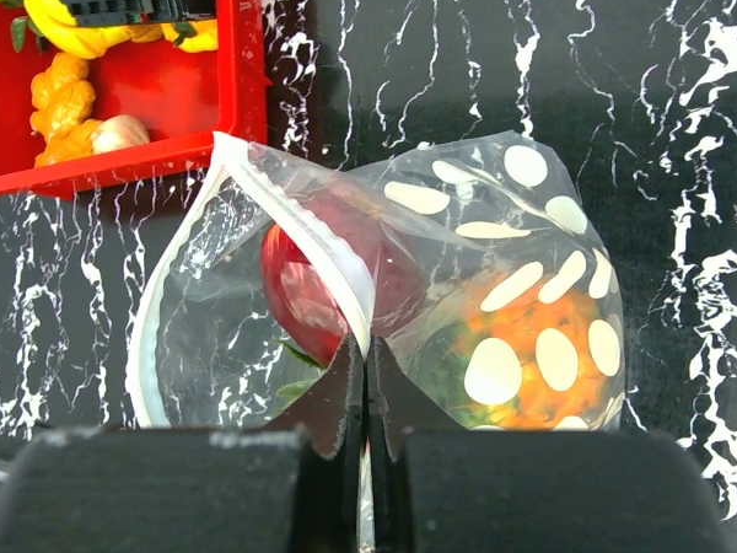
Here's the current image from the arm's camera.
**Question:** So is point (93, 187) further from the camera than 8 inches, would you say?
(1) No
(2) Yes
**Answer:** 2

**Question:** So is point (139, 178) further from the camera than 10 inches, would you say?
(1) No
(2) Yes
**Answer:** 2

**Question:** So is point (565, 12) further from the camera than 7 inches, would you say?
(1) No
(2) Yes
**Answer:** 2

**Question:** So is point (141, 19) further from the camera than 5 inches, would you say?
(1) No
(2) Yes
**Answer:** 2

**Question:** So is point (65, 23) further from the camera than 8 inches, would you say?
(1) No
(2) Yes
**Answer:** 2

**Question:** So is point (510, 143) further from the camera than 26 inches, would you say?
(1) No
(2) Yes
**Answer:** 1

